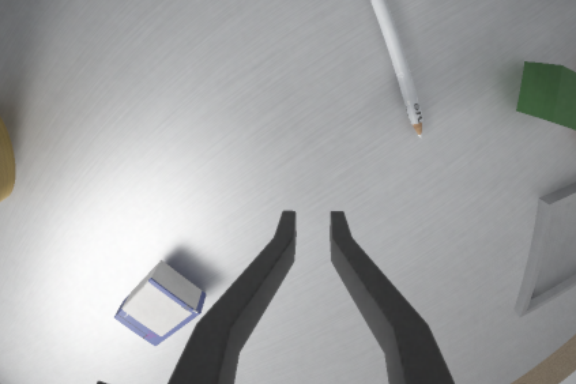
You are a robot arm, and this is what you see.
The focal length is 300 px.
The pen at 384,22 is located 11 cm from the end effector's fingertips.
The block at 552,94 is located 16 cm from the end effector's fingertips.
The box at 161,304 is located 14 cm from the end effector's fingertips.
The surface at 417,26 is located 12 cm from the end effector's fingertips.
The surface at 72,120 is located 17 cm from the end effector's fingertips.
